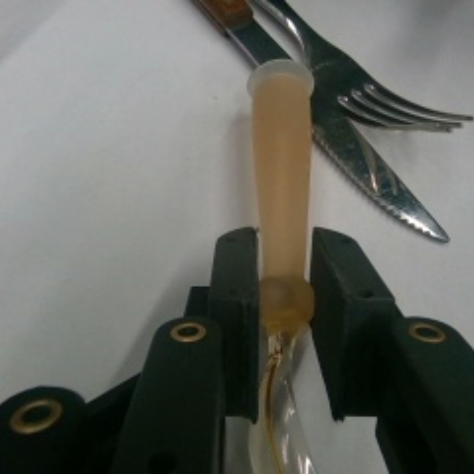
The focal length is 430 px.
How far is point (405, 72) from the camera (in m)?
0.17
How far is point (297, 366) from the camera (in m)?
0.09
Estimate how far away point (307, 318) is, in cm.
9.0
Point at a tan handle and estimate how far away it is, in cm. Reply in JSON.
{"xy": [281, 83], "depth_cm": 11.3}
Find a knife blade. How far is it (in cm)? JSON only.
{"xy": [338, 139], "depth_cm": 14.3}
